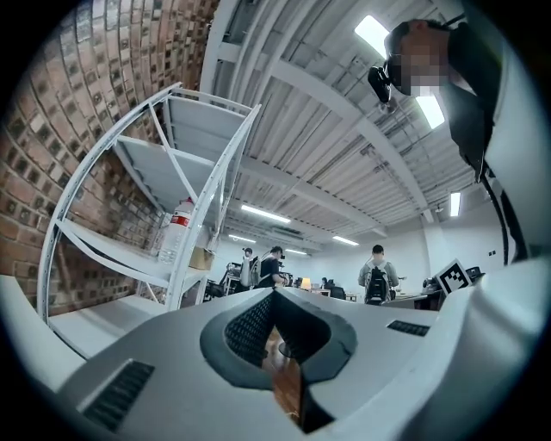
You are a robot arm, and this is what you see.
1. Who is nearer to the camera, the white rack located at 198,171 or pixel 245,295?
pixel 245,295
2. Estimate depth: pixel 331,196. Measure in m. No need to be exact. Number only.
2.9
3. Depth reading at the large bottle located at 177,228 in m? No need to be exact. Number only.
0.5
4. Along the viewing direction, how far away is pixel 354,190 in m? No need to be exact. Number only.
2.7
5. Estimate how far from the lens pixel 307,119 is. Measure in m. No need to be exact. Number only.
1.5
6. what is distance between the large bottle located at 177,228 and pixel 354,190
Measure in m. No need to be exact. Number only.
3.2
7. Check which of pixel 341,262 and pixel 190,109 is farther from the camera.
pixel 341,262
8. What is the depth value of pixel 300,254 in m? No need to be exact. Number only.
5.7
